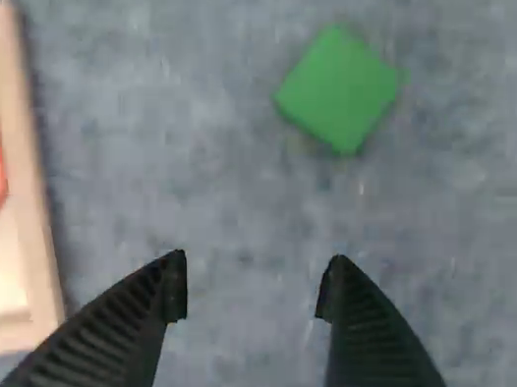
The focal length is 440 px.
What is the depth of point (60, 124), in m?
0.166
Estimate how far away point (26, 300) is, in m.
0.169
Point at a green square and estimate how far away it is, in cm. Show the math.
Pixel: (340, 86)
Endpoints: (308, 132), (370, 47)
Apparent span = √((370 − 308)² + (132 − 47)²) = 105 px
Actual span ≈ 3.8 cm
Depth = focal length × actual span ÷ apparent span = 440 × 3.8 ÷ 105 = 15.9 cm
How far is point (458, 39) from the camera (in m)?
0.172
